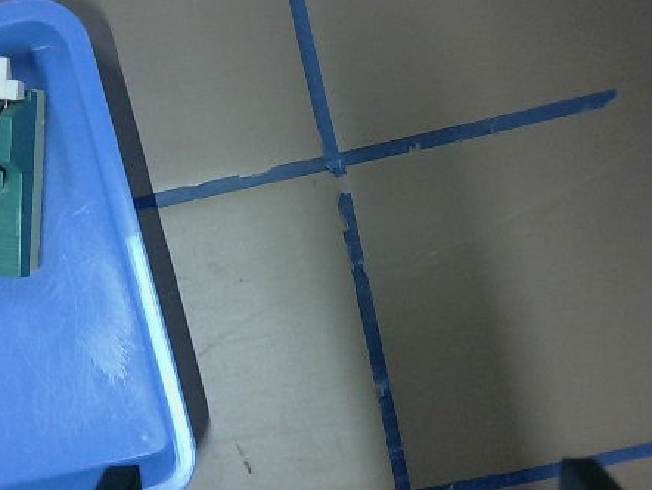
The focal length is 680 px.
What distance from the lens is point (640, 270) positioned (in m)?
0.463

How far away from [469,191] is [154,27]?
23.0 centimetres

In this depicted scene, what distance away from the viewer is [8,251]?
41.7cm

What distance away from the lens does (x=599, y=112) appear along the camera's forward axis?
448 mm

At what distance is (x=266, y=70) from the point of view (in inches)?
17.24

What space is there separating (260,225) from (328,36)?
0.130 metres

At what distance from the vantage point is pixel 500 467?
47.9 centimetres

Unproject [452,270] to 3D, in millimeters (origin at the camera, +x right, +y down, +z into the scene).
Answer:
(83, 17, 460)

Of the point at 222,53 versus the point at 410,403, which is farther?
the point at 410,403

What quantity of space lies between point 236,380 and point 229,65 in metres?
0.210

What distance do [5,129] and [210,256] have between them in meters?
0.147

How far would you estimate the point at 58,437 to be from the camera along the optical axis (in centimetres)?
46.6

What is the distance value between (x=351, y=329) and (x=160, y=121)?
18.7 cm

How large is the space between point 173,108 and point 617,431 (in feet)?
1.211

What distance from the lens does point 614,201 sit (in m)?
0.456

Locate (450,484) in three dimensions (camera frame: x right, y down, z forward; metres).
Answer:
(0.086, 0.165, 0.480)

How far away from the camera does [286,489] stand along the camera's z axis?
47.7 cm

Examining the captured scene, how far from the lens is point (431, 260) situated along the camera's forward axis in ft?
1.503

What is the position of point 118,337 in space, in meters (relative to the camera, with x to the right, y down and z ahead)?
(-0.140, 0.062, 0.457)
